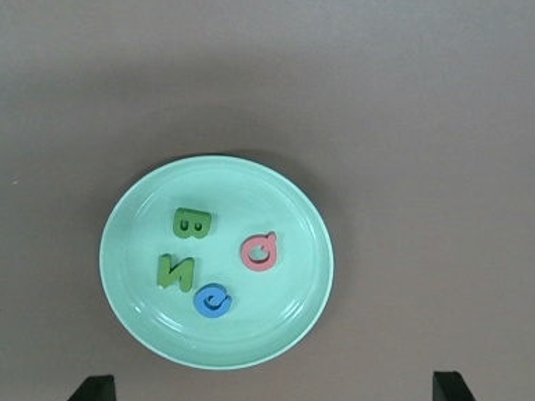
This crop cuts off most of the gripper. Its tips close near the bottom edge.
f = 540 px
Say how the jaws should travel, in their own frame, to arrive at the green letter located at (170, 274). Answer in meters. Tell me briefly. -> Shift 0.109 meters left, 0.052 meters down and 0.304 meters forward.
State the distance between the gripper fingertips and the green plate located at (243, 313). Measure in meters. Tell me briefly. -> That's about 0.336 meters.
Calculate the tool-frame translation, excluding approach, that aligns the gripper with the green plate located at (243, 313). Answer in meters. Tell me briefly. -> The gripper should go 0.047 meters left and 0.093 meters down.
